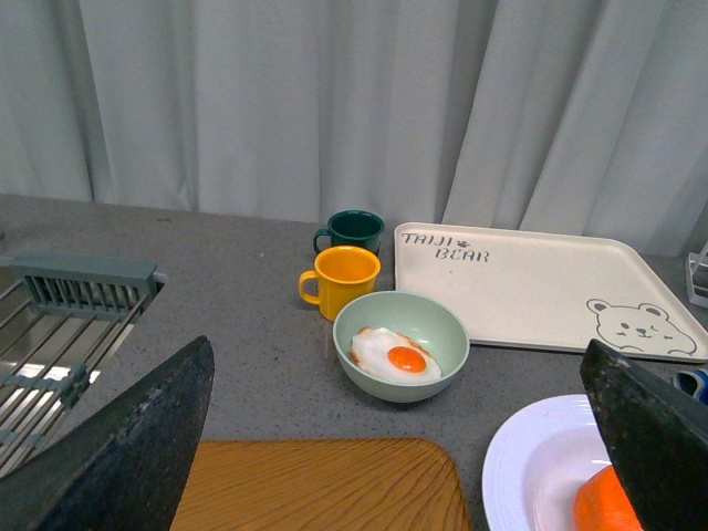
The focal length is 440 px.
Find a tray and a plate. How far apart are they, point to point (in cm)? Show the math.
Tray: pixel (532, 290), depth: about 61.3 cm
Plate: pixel (547, 450), depth: about 37.4 cm
Gap in the image plane: about 15.3 cm
Depth gap = 61.3 - 37.4 = 23.9 cm
Straight-line distance = sqrt(gap in the image plane^2 + depth gap^2) = sqrt(15.3^2 + 23.9^2) = 28.4 cm
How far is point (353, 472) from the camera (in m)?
0.361
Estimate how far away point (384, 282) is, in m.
0.612
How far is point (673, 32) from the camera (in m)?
0.548
